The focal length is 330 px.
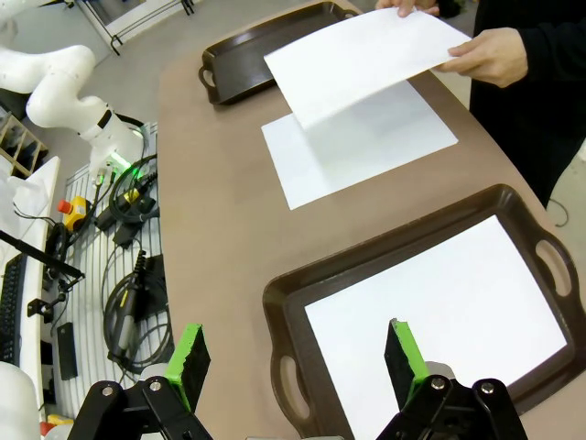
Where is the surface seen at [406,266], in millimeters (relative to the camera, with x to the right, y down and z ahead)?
(152, 46, 429)

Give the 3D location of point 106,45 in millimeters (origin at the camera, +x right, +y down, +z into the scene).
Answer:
(-2512, -2498, 3429)

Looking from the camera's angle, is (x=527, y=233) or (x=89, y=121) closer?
(x=527, y=233)

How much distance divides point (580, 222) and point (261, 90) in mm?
1514

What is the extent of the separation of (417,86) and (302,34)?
0.357m

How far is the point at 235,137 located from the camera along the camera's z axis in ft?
2.078

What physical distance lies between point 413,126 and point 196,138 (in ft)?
1.437

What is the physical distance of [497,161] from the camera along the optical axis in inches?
18.13

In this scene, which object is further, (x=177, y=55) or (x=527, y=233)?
(x=177, y=55)

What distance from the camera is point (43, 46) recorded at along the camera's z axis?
2.962 metres

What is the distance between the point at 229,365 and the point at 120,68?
391.3cm

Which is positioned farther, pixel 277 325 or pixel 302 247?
pixel 302 247

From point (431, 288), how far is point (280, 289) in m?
0.205

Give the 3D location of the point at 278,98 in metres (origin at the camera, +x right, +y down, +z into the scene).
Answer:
(-0.032, -0.277, 0.652)

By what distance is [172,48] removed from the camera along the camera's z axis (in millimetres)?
2896

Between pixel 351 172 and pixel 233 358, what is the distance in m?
0.337

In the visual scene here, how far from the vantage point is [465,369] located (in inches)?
13.71

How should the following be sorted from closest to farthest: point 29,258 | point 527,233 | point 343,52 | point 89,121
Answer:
point 527,233
point 343,52
point 89,121
point 29,258

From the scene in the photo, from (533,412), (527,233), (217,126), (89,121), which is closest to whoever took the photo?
(533,412)

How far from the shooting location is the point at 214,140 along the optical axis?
647 millimetres

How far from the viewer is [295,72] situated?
1.520 feet

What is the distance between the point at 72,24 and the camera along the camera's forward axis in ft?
9.708

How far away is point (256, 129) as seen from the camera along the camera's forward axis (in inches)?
24.72
